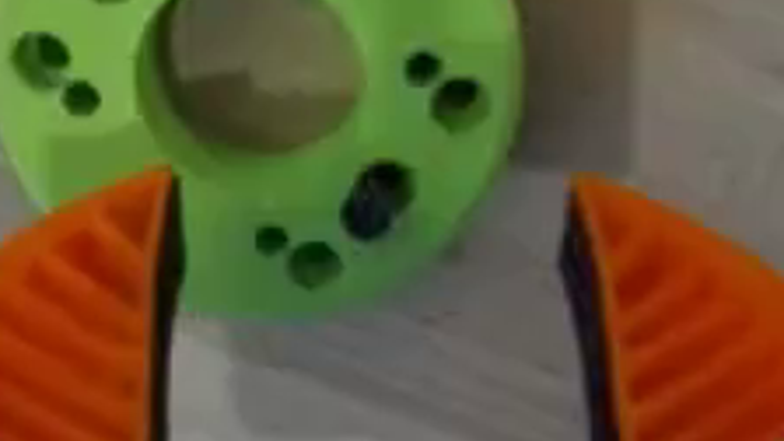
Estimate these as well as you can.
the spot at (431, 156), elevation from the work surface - 2.0cm
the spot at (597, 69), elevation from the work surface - 0.0cm
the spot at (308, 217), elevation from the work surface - 2.0cm
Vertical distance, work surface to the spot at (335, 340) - 0.0cm
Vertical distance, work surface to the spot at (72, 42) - 2.0cm
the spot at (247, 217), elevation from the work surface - 1.9cm
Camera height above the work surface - 22.1cm
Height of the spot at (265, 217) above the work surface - 1.9cm
